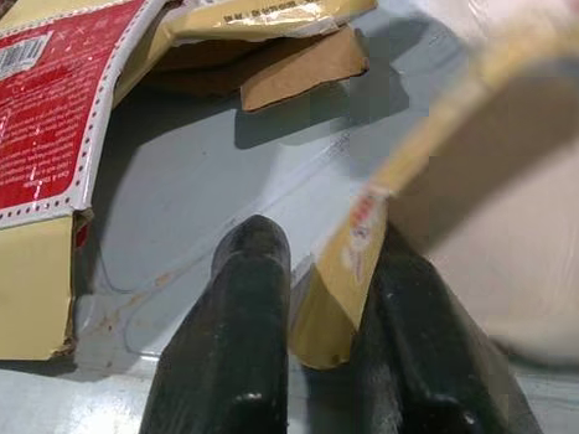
* **range to the spot at (37, 168):** 129mm
* **depth to the spot at (296, 138):** 153mm
* **Distance (the spot at (296, 138), the spot at (553, 205)):** 75mm
* **lens-to-spot at (280, 422) distance:** 60mm
* **the spot at (553, 205) depth estimate:** 103mm
* **the spot at (119, 97) z-depth:** 141mm
